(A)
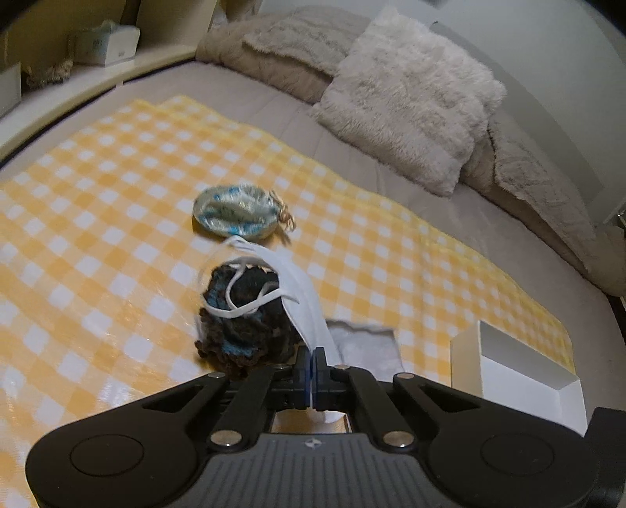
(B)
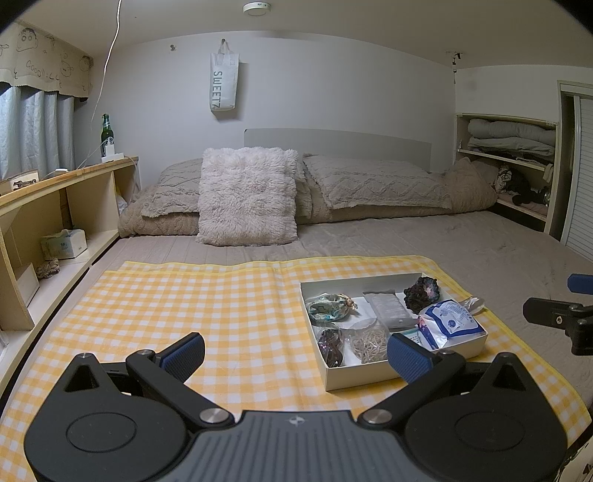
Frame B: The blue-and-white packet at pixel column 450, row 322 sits 45.6 centimeters from the camera.
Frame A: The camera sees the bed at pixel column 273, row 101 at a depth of 53.3 centimeters.
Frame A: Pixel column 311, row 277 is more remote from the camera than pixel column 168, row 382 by 12.7 centimeters.
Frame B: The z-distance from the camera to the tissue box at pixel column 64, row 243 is 67.6 centimeters.
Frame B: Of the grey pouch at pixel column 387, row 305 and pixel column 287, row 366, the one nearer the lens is pixel column 287, row 366.
